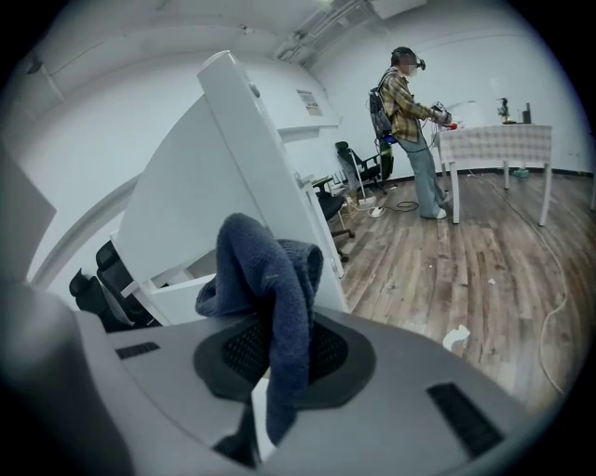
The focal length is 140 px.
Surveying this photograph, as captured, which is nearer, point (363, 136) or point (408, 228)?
point (408, 228)

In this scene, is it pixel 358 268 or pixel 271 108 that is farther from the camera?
pixel 271 108

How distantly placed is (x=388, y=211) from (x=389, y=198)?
448 mm

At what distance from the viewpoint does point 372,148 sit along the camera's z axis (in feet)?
7.258

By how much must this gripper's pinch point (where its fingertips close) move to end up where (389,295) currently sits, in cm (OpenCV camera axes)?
(56.6, 27.9, 58.5)

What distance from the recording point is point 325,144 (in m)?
2.220

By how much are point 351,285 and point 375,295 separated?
0.587ft

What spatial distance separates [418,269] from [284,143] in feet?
6.823

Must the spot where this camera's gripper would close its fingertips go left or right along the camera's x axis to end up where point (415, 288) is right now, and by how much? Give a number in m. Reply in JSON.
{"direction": "right", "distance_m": 0.709}

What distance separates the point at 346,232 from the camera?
54.64 inches

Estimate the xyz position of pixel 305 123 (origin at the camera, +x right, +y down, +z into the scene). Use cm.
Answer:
(19.8, -176.5, 181.4)

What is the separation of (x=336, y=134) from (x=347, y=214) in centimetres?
176.2

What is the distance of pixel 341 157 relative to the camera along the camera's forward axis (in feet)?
7.753

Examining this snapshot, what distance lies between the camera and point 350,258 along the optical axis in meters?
1.129

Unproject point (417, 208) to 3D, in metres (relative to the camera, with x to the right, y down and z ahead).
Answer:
(1.404, -0.330, 1.274)

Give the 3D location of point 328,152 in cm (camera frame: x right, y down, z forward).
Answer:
(62.6, -153.3, 225.1)

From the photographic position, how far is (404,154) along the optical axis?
1.871m

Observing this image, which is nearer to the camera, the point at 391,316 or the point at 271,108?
the point at 391,316

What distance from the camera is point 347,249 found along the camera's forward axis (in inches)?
49.32

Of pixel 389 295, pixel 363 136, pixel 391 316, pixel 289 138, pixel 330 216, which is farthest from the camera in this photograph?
pixel 363 136

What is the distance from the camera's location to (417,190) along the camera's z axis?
104.6 centimetres

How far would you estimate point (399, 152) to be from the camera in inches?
74.90

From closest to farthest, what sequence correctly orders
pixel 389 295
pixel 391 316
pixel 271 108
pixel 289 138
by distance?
pixel 391 316, pixel 389 295, pixel 271 108, pixel 289 138

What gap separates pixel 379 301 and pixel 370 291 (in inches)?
3.81

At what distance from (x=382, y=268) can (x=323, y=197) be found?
901 millimetres

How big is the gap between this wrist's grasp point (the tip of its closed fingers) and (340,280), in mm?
974

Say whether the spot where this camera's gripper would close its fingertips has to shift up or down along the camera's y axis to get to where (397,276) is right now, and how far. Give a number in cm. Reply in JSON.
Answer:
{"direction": "down", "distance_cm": 19.5}
